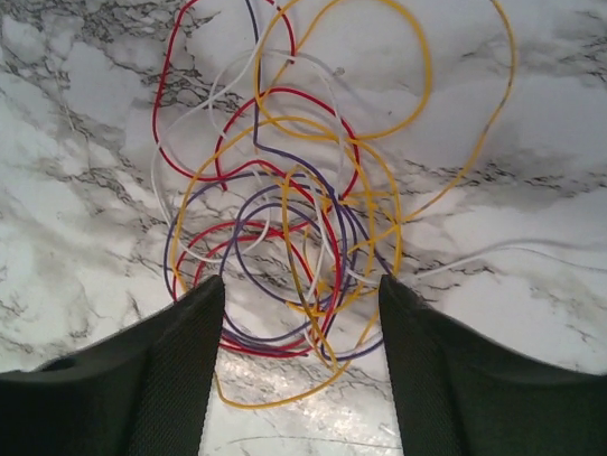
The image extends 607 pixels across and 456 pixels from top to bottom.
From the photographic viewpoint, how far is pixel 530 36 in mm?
194

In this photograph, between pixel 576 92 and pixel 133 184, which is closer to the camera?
pixel 576 92

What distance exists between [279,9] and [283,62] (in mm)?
27

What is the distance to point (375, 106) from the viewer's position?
218 mm

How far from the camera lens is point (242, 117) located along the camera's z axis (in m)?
0.240

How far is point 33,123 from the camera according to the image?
28.6 cm

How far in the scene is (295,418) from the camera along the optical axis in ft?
0.810

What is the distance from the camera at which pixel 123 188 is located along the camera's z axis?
0.269 meters

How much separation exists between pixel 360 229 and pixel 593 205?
10.6 cm

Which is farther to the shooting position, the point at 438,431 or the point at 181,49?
the point at 181,49

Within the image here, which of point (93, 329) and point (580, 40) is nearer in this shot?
point (580, 40)

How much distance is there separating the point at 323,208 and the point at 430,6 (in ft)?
0.360

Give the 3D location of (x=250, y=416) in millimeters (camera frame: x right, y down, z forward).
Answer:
(-31, 110, 256)

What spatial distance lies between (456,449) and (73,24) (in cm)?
30.6

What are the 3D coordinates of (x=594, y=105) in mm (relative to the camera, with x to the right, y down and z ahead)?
(127, -53, 189)

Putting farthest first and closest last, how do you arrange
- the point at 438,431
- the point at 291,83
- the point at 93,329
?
the point at 93,329 → the point at 291,83 → the point at 438,431

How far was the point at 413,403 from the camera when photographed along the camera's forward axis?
3.16 inches

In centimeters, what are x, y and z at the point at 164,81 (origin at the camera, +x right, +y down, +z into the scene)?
(-8.0, -8.4, 25.3)

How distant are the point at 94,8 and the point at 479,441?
30.1 cm

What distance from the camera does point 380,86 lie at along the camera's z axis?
0.217 metres

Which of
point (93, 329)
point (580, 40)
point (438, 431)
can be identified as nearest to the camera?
point (438, 431)

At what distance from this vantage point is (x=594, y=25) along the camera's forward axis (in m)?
0.186

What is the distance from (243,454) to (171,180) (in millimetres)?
167
